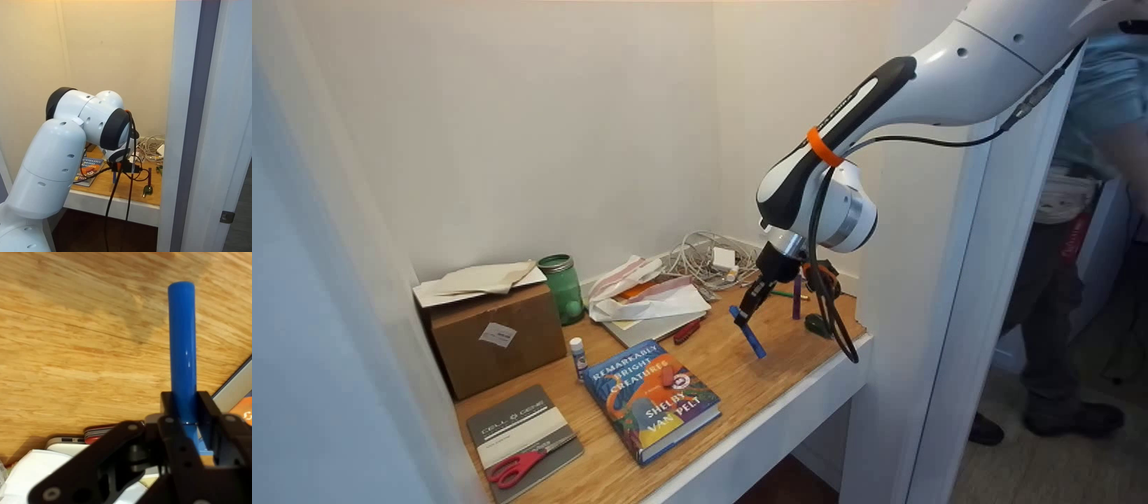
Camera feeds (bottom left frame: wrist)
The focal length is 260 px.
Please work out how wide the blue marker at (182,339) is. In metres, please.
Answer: About 0.016 metres
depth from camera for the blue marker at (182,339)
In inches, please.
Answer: About 6.2 inches
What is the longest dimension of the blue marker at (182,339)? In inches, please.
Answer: About 3.4 inches
